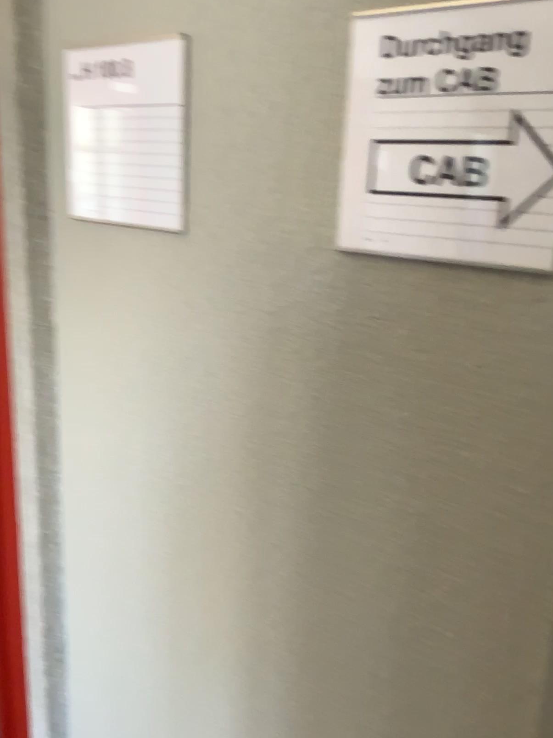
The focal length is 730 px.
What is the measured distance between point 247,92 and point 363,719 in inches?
27.6

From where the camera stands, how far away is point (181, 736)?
3.44 feet

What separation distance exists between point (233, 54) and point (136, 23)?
16 cm

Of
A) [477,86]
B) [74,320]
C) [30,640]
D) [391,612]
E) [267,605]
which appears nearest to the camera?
[477,86]

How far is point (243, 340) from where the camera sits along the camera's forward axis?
2.73ft

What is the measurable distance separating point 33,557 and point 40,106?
0.69 metres

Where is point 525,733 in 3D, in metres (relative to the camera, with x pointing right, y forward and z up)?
(0.24, 0.69, -0.34)

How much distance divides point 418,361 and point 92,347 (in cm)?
50

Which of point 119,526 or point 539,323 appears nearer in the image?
point 539,323

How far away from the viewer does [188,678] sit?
1.01m

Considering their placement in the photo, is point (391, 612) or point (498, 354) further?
point (391, 612)

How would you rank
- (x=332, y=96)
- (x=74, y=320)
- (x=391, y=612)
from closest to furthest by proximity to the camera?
(x=332, y=96) → (x=391, y=612) → (x=74, y=320)

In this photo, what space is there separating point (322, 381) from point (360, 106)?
0.28 m

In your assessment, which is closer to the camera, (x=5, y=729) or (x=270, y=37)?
(x=270, y=37)

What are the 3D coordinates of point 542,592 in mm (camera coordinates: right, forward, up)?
(234, 648, -196)

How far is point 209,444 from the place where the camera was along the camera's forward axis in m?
0.90

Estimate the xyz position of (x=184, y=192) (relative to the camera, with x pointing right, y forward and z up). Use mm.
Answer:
(-107, 852, 206)

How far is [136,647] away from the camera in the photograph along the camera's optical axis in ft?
3.57

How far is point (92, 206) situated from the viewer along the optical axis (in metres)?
0.96

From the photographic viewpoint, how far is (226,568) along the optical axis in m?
0.92

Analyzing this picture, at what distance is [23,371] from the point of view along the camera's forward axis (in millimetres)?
1073

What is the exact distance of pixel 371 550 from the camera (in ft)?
2.54

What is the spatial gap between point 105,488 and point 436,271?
61 cm
